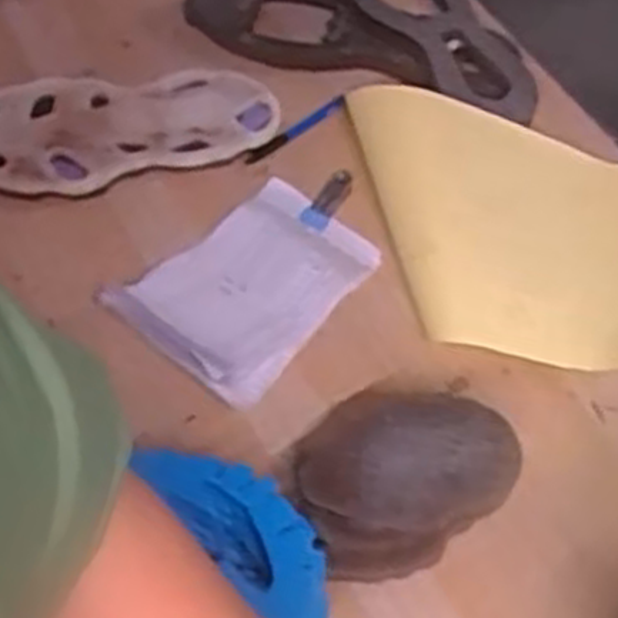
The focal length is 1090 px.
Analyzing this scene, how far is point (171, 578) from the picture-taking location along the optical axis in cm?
37.0

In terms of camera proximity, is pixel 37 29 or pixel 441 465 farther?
pixel 37 29

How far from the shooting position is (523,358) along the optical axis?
81.5 cm

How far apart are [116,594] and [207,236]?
1.714ft

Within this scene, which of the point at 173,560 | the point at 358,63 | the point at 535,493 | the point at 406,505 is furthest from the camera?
the point at 358,63

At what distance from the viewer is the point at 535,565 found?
0.74 metres

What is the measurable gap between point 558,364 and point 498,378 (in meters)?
0.05

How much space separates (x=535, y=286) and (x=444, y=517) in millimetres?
214

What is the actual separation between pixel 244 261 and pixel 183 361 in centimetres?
11.0

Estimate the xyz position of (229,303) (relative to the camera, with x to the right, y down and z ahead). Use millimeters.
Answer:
(-60, -5, 829)

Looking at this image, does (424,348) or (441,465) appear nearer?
(441,465)

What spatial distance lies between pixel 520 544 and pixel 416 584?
7.9 centimetres

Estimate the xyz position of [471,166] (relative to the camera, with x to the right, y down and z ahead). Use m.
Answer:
(0.126, -0.110, 0.835)

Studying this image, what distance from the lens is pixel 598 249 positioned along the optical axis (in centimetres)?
83.4

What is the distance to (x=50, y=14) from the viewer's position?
0.99 meters

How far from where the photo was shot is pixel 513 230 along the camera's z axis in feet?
2.72

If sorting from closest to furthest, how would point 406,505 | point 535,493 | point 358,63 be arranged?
point 406,505, point 535,493, point 358,63

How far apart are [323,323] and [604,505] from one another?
236mm

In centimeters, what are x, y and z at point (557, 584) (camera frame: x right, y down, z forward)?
(16.2, 17.8, 73.5)

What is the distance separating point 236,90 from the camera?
926 millimetres

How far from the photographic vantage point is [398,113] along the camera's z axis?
0.86 m

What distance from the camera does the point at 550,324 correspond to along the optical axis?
0.82 meters

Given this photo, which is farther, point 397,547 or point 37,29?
point 37,29
